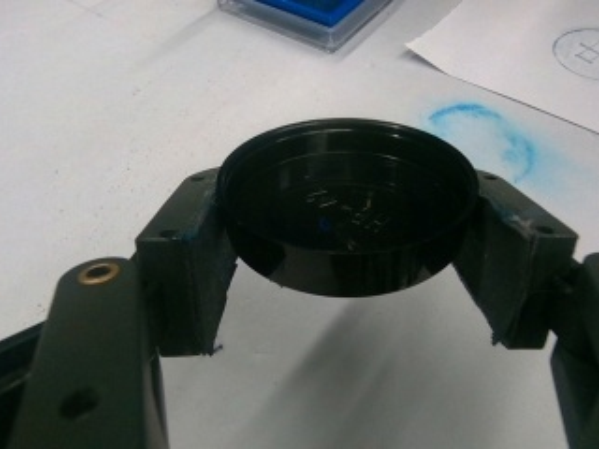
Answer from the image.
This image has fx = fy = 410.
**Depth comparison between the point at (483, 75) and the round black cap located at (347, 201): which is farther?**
point at (483, 75)

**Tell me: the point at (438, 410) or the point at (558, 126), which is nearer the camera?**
point at (438, 410)

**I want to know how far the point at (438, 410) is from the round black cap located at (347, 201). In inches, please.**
2.8

